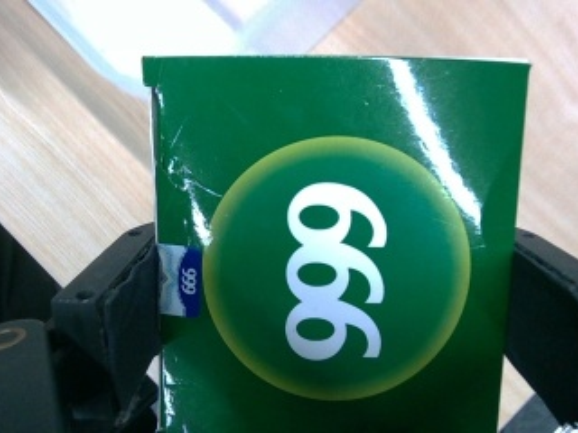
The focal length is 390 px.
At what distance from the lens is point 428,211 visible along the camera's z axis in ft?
0.251

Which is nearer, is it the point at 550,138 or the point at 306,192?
the point at 306,192

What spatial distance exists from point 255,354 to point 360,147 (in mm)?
47

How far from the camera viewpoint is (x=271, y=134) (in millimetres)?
75

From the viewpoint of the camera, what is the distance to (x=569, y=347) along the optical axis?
6.6 cm

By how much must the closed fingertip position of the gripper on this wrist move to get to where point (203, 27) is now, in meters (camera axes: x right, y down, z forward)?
(-0.064, -0.129, 0.141)

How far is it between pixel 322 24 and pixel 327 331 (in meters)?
0.233

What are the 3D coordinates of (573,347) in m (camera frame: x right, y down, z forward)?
(0.048, 0.022, 0.065)

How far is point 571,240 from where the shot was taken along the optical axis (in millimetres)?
259

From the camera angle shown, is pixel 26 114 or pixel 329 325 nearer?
pixel 329 325

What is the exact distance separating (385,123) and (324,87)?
1.3cm

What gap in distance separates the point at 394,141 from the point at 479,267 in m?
0.030

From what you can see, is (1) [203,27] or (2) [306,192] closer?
(2) [306,192]

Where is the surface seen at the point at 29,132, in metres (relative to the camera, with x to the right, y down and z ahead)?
(-0.164, -0.053, 0.246)

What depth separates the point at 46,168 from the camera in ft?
0.805

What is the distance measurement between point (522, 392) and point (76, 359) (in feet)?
0.903

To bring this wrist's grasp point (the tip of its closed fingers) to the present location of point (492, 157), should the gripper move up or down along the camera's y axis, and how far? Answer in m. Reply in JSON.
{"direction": "up", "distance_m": 0.018}

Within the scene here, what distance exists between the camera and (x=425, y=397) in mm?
82

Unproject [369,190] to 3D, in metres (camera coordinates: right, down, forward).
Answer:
(0.016, -0.005, 0.076)

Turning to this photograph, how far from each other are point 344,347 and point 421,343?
1.6cm

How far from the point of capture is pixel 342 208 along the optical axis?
77 millimetres

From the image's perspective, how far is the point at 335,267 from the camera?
0.078 metres

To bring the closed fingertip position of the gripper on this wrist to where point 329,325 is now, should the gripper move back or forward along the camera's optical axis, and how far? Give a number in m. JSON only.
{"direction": "back", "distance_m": 0.033}

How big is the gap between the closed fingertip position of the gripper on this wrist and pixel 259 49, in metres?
0.186

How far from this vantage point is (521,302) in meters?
0.077
